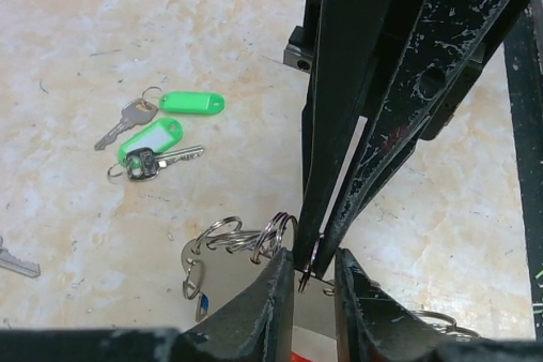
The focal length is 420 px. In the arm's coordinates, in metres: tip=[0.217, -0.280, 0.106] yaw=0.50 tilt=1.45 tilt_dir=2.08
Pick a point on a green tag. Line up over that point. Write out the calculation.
Green tag: pixel (194, 103)
Where the gripper would land: (322, 335)
Offset right in the picture ~ -0.094 m
Offset up in the picture ~ 0.165 m
Picture right, in the arm's axes = (cos(yaw), sin(yaw)) = (cos(0.50), sin(0.50)) = (0.878, 0.479)
Picture up, in the arm's axes = (-sin(yaw), cos(yaw)) = (-0.479, 0.878)
Move = offset right * picture right + offset up * picture up = -0.094 * (0.878, 0.479) + 0.165 * (-0.479, 0.878) = (-0.162, 0.100) m
New position = tip + move = (0.217, -0.280) + (-0.162, 0.100) = (0.055, -0.180) m
Distance to move = sqrt((-0.162)**2 + 0.100**2) = 0.190 m
Lined up to begin with (within 0.02 m)? 0.190 >= 0.02, so no
